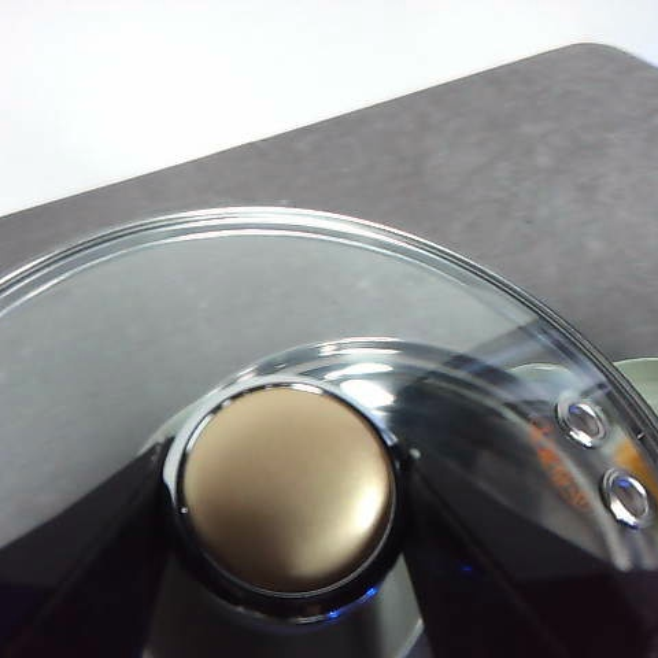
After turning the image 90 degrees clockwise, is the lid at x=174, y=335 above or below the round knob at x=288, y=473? above
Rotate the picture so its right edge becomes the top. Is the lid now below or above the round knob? below
